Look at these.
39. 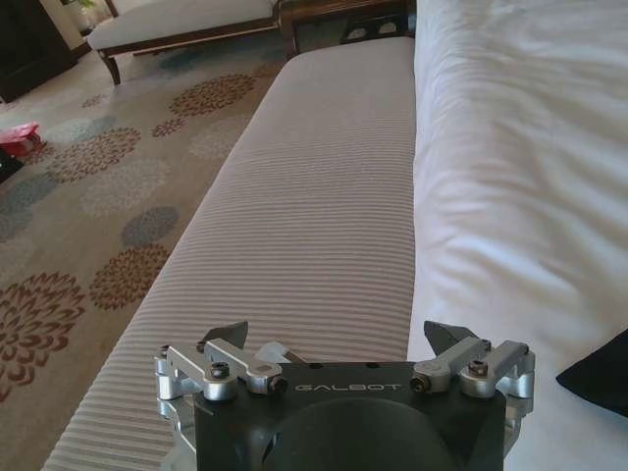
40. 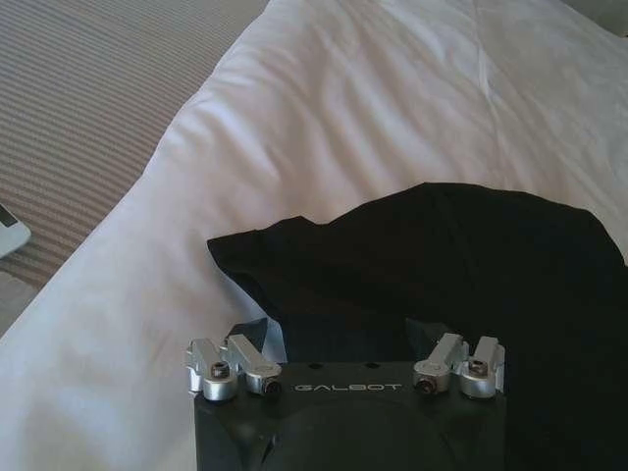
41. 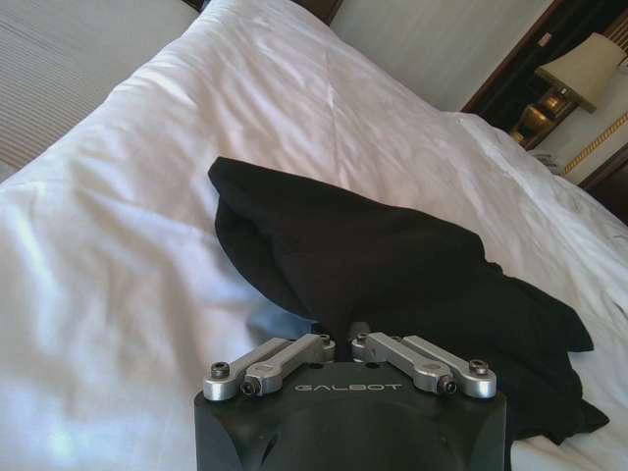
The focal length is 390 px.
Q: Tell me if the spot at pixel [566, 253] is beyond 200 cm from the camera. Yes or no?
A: No.
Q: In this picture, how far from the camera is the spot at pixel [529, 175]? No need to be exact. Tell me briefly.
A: Looks like 136 cm.
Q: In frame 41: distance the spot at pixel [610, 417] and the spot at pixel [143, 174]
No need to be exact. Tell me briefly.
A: It comes to 65 cm.
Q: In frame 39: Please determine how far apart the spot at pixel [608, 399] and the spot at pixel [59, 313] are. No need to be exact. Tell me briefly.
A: That's roughly 138 cm.
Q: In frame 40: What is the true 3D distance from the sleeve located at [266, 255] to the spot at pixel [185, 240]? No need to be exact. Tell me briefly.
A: Somewhere around 5 cm.
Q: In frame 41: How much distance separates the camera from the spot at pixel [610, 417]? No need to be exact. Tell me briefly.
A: Depth: 52 cm.
